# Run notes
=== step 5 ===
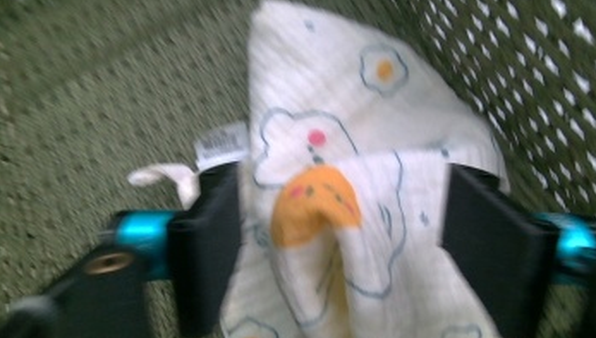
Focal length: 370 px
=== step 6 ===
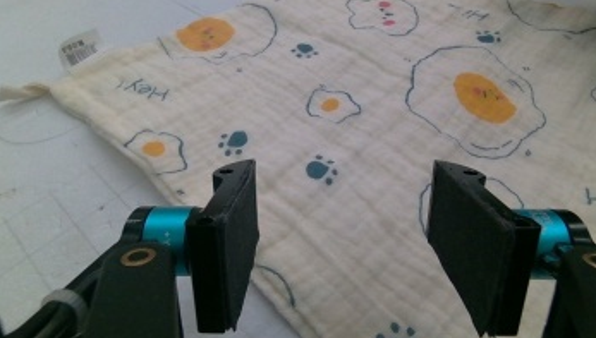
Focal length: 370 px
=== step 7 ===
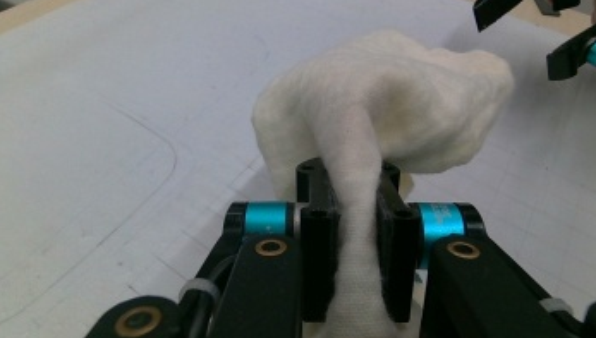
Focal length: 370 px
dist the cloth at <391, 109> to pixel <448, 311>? It's about 7 centimeters.
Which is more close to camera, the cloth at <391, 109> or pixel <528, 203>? Should be the cloth at <391, 109>.
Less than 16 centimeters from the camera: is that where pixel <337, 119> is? Yes.
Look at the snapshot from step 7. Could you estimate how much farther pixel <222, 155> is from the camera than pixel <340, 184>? Pixel <222, 155> is farther by 16 centimeters.
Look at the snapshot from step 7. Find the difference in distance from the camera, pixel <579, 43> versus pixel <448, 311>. About 18 centimeters further away.
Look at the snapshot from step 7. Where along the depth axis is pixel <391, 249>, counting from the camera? About 8 centimeters from the camera.
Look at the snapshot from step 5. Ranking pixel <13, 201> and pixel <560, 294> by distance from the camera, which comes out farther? Looks like pixel <13, 201>.
